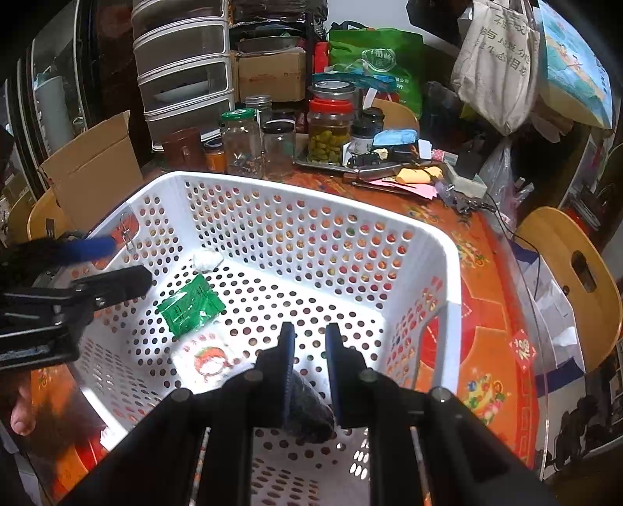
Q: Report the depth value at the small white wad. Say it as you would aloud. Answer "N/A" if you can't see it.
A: twenty-nine centimetres
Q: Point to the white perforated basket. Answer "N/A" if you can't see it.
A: (x=448, y=249)
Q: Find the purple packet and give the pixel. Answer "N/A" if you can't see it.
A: N/A
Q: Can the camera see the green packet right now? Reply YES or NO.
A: YES
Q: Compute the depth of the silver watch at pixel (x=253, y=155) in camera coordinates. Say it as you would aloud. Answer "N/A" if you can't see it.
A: N/A
